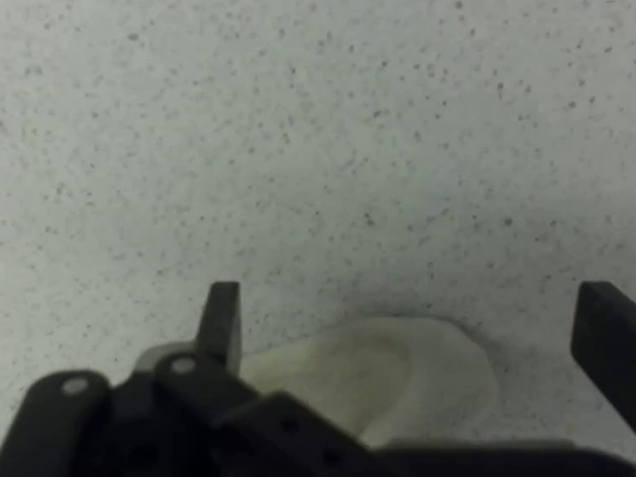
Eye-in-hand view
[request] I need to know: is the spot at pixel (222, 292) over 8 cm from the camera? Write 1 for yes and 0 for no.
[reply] 1
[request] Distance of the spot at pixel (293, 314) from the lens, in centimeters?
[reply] The depth is 23.2 cm.
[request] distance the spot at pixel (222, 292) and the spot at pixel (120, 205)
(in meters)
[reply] Best guess: 0.083 m.
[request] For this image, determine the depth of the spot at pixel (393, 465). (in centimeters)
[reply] The depth is 8.3 cm.
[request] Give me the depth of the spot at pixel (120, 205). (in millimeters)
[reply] About 212 mm from the camera.
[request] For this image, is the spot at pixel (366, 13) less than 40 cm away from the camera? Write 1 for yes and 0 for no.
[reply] 1
